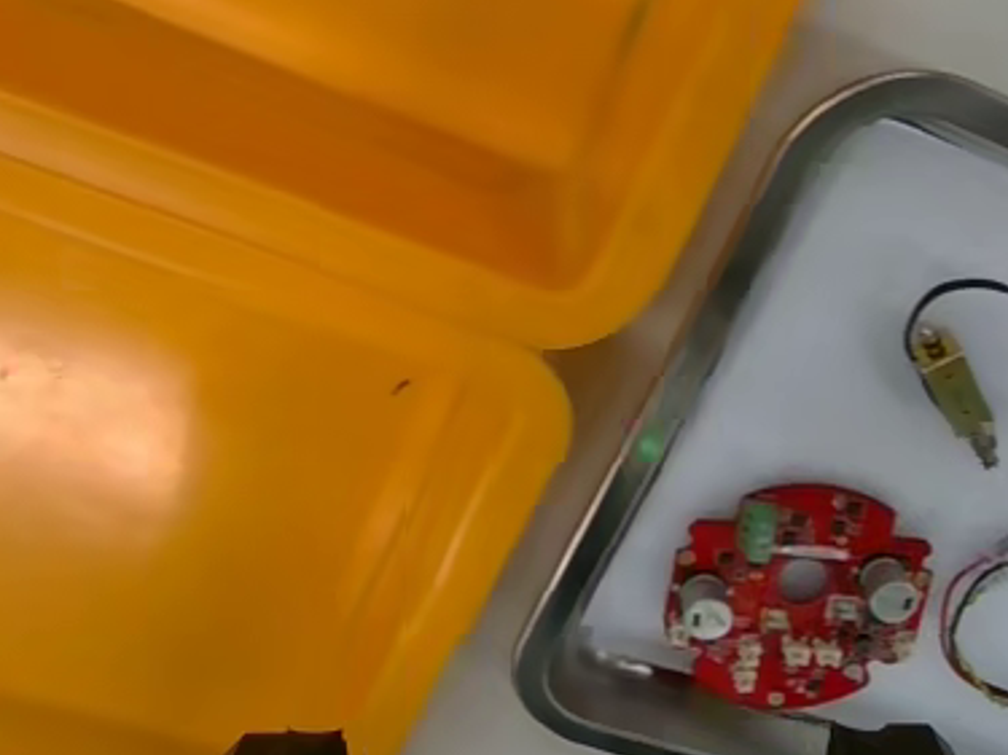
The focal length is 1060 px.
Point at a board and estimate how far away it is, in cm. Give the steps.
Position in the image: (796, 632)
Endpoints: (667, 596), (926, 596)
Size in pixels = 926 - 667 = 259 px
Real size: about 8.6 cm
Depth = focal length * real size / size in pixels = 1060 * 8.6 / 259 = 35.2 cm
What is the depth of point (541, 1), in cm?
28.6
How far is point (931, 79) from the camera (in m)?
0.272
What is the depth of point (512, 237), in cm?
26.7
